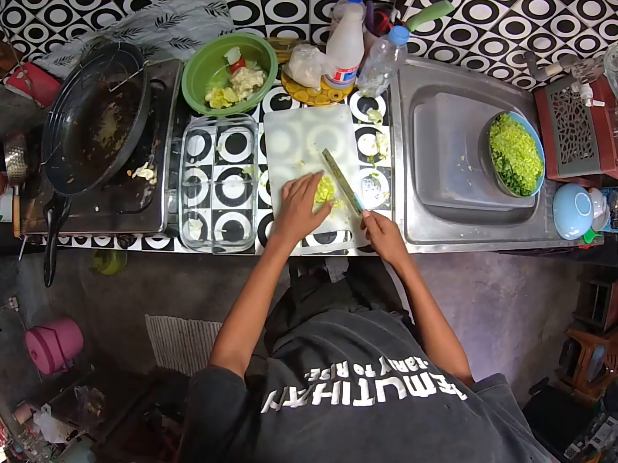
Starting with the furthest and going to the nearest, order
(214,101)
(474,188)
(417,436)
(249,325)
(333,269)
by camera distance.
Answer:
1. (333,269)
2. (474,188)
3. (214,101)
4. (249,325)
5. (417,436)

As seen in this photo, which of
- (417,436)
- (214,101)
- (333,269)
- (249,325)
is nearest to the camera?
(417,436)

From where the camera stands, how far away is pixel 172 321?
139.7 centimetres

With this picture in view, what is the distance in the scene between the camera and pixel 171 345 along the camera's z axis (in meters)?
1.384

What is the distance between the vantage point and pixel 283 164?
0.571m

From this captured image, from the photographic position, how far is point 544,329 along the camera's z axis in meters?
1.538

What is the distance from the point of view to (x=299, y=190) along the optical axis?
52.4 centimetres

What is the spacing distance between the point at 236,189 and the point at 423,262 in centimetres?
119.8

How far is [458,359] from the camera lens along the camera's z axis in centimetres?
35.5

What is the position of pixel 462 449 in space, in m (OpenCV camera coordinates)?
(0.122, 0.181, 0.136)

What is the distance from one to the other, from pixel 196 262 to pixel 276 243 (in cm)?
106.9

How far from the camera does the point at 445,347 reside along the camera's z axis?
14.60 inches

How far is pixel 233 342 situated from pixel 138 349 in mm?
1571

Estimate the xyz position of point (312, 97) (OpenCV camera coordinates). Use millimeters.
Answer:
(6, -309, 565)

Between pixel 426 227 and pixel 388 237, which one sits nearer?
pixel 388 237

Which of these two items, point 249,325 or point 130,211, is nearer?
point 249,325

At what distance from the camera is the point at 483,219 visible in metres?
0.589

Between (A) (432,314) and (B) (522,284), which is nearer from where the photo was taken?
(A) (432,314)

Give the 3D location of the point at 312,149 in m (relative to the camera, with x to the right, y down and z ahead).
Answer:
(0.007, -0.181, 0.570)

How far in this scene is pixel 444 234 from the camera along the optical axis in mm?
583

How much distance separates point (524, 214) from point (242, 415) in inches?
32.74

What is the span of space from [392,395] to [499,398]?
6.76 inches

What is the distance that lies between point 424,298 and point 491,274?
1417 mm
